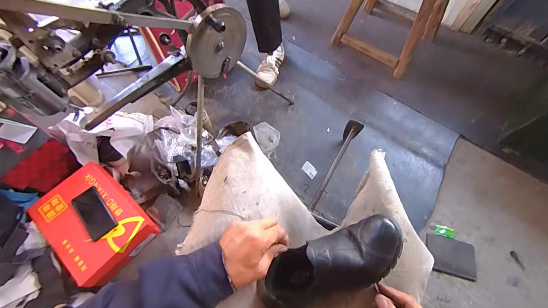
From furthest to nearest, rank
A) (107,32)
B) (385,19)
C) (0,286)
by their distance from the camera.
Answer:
(385,19) → (0,286) → (107,32)

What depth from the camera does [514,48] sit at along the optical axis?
3.587 ft

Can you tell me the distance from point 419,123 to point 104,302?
1102mm

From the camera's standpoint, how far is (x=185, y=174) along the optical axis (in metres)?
0.791

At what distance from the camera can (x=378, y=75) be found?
1061 mm

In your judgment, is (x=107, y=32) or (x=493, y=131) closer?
(x=107, y=32)

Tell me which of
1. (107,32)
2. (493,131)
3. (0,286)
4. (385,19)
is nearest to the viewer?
(107,32)

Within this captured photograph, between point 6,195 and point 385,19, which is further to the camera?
point 385,19

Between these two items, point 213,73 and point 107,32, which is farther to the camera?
point 213,73

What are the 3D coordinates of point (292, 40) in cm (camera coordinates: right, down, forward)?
(8.4, -53.2, 114.1)

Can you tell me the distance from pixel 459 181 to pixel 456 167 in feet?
0.187

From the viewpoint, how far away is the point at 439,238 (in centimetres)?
82.1

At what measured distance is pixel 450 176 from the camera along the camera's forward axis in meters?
0.914

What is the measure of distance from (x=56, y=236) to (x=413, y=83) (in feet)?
4.408

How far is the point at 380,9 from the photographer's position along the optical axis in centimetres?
118.1

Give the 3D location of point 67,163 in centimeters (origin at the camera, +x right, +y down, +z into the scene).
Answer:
(-62.4, 3.0, 74.0)

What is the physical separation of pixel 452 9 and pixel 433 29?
148mm

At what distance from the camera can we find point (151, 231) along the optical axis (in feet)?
2.371

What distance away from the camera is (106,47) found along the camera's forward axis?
16.11 inches

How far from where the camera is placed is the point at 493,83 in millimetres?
975

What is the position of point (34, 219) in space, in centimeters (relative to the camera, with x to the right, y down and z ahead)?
(-64.1, 17.4, 65.5)

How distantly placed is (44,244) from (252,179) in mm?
621

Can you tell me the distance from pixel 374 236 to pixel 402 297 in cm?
8.7
